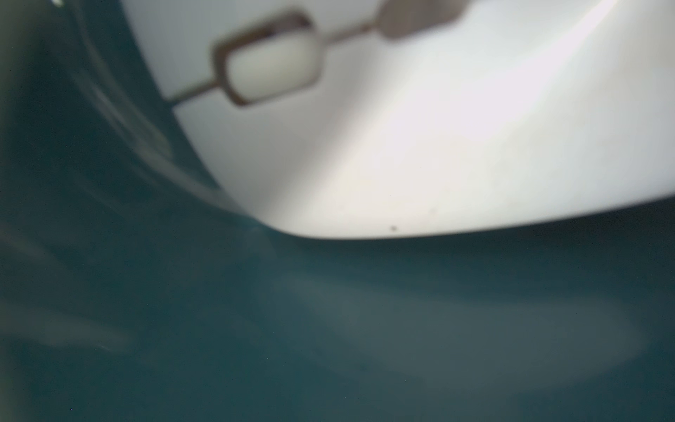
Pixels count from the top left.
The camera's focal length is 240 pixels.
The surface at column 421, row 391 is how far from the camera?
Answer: 4.7 cm
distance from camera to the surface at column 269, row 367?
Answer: 5.1 cm
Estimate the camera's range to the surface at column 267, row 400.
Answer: 4.8 cm
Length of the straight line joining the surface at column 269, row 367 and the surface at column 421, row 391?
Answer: 3.2 cm
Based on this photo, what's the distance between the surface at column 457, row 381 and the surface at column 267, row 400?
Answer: 3.9 cm
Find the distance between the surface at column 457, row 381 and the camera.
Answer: 4.8 cm
